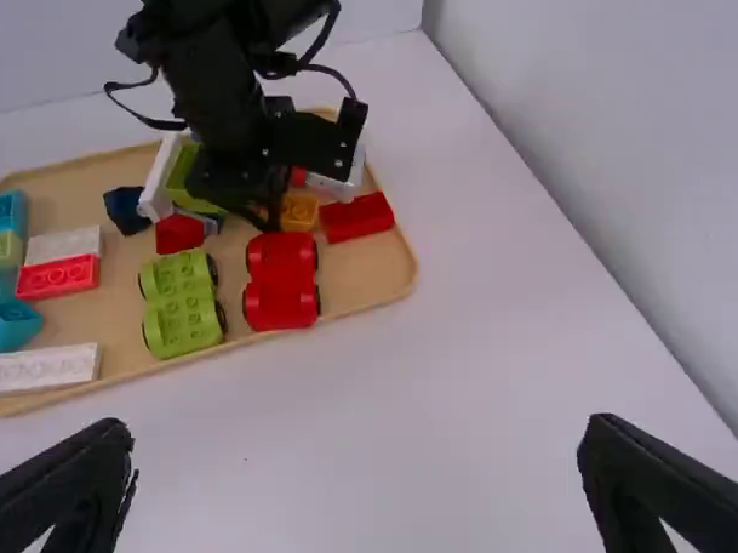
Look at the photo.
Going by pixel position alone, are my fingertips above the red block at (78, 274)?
no
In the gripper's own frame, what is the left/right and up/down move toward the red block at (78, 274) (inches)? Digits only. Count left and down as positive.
9.6, 4.4
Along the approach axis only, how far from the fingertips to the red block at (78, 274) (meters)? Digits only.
0.298
